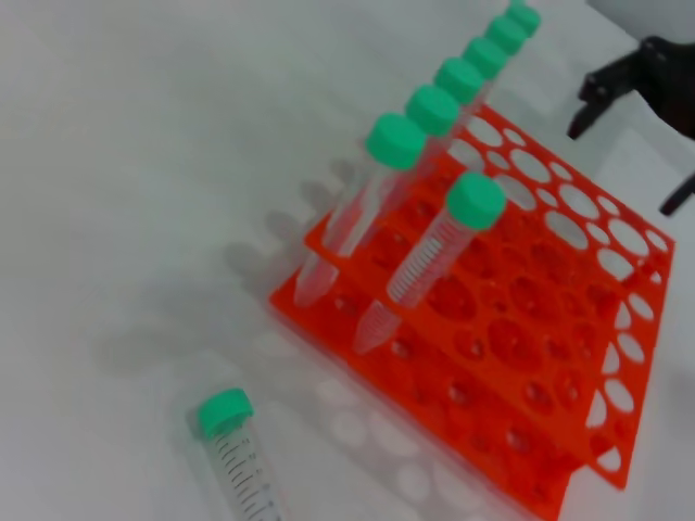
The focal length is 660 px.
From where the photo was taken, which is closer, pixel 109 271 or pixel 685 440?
pixel 109 271

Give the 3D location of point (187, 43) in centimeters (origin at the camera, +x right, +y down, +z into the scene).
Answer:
(-9.8, -14.1, 42.8)

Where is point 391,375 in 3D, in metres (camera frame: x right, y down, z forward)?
(0.025, 0.054, 0.321)

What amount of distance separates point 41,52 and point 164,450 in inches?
9.37

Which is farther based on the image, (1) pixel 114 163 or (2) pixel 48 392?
(1) pixel 114 163

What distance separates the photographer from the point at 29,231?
29.4 centimetres

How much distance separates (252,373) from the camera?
297mm

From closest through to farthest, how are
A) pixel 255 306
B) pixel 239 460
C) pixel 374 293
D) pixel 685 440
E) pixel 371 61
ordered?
pixel 239 460
pixel 374 293
pixel 255 306
pixel 685 440
pixel 371 61

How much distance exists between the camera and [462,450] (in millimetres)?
310

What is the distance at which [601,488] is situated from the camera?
0.345 m

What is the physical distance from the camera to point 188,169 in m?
0.358

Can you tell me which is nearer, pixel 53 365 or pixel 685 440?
pixel 53 365

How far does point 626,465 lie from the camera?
0.929 feet

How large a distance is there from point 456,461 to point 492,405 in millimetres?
36

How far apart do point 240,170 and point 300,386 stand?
136 mm

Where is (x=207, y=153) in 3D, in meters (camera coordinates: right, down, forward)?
(-0.074, -0.062, 0.372)

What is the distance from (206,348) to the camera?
29.5 cm

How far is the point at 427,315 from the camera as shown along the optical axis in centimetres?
29.0

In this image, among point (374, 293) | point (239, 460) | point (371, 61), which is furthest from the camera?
point (371, 61)

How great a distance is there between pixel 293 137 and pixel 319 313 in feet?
0.455

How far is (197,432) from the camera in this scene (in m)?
0.269

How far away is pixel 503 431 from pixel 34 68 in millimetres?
308

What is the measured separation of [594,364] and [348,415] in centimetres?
12.3
